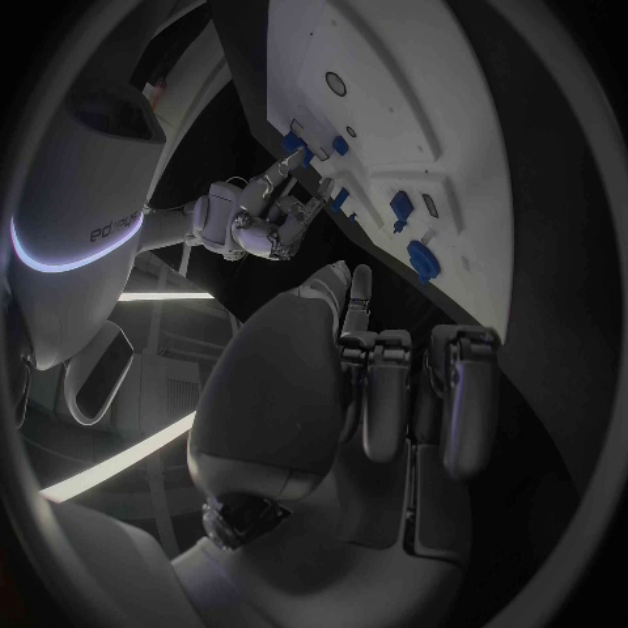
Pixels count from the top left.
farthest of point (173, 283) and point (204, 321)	Point (204, 321)
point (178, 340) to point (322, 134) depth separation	1.86 m
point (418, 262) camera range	0.24 m
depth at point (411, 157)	0.11 m
